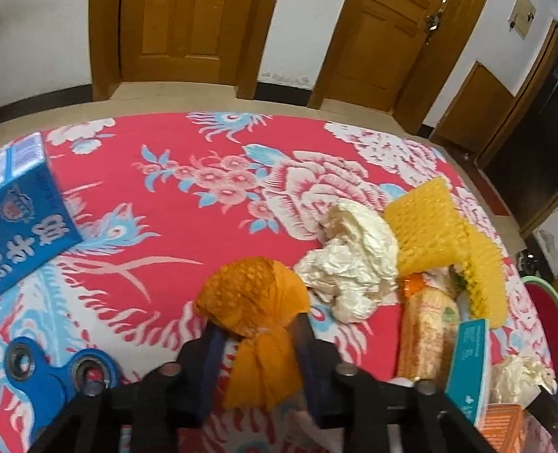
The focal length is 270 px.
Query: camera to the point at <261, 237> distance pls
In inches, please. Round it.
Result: 6 in
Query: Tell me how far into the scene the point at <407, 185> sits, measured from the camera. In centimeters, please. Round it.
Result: 25 cm
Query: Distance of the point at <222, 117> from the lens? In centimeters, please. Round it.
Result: 24 cm
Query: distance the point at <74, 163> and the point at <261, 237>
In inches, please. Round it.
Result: 7 in
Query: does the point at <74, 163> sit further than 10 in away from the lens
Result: no
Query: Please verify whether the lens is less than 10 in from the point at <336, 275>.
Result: yes
